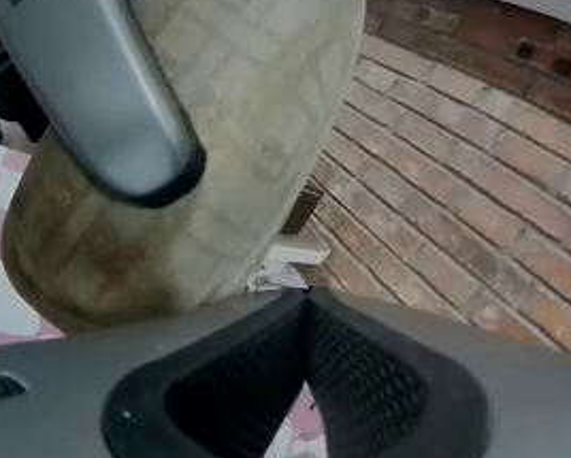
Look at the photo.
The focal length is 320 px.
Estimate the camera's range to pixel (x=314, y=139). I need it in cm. approximately 10.0 cm
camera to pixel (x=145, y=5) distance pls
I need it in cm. approximately 9.1 cm
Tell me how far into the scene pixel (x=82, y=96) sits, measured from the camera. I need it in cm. approximately 8.0 cm
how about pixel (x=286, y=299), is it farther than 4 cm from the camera yes
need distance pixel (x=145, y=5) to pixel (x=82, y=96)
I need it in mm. approximately 42 mm
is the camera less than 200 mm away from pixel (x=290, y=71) yes
